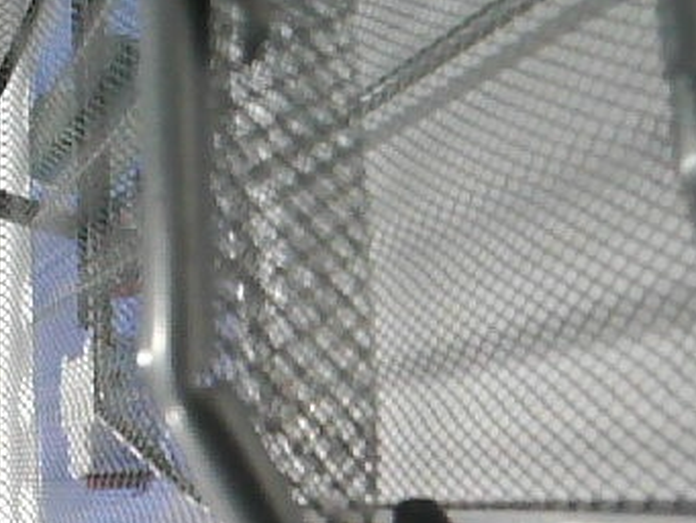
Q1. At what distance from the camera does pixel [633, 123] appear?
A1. The camera is separated from pixel [633, 123] by 21.3cm.

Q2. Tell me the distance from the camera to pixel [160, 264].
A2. The depth at pixel [160, 264] is 7.2cm.

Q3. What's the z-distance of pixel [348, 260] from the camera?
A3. The z-distance from the camera to pixel [348, 260] is 9.0cm.

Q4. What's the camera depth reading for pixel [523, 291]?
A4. Pixel [523, 291] appears at a camera distance of 24.2cm.

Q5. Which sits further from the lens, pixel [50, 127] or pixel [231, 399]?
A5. Looking at pixel [231, 399] and pixel [50, 127], the one further back is pixel [50, 127].

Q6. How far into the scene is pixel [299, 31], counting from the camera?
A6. The z-distance from the camera to pixel [299, 31] is 9.1cm.

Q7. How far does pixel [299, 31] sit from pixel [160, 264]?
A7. Measured point to point, pixel [160, 264] and pixel [299, 31] are 2.9cm apart.

